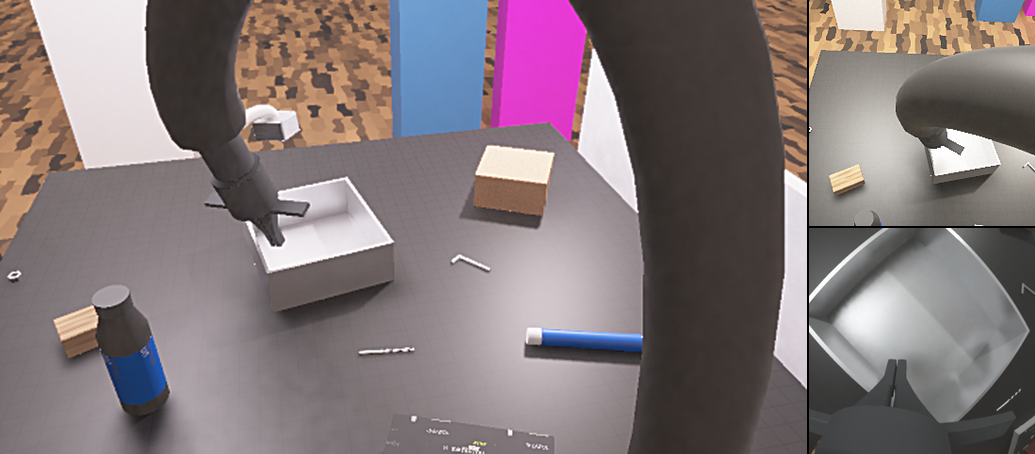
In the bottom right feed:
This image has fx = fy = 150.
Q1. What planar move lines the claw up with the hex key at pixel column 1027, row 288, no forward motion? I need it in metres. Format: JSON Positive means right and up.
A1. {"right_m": 0.201, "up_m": 0.072}

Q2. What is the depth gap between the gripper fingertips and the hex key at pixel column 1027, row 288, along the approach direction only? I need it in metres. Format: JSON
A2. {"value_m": 0.086}

